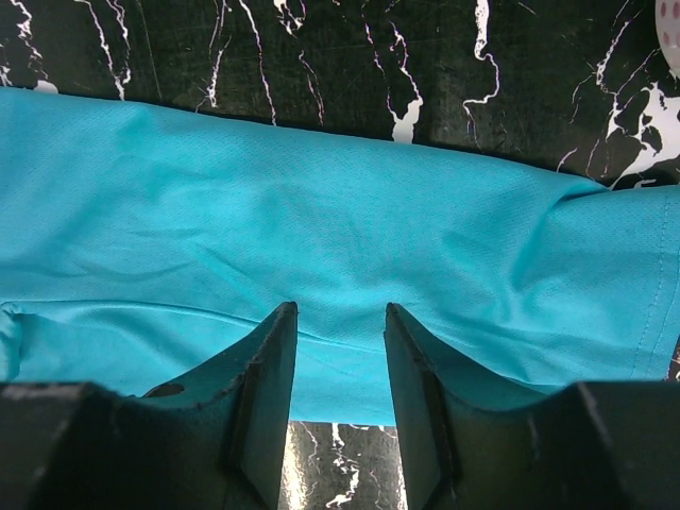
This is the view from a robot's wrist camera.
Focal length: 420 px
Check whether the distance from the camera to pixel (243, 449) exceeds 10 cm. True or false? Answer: false
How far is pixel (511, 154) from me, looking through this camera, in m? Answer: about 0.213 m
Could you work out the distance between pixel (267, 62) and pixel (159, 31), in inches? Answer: about 2.1 in
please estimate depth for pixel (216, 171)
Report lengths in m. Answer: about 0.220 m
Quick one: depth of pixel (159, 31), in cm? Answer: about 20.1 cm
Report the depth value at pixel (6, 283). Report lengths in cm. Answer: about 23.8 cm
